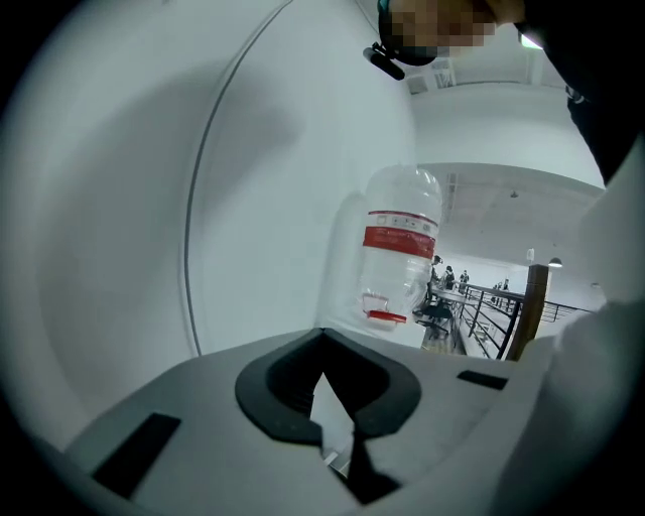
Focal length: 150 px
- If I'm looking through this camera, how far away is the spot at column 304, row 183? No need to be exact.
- It's about 32 centimetres away.
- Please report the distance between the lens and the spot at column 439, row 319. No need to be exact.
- About 226 centimetres from the camera.
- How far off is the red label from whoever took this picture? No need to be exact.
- It's 34 centimetres away.
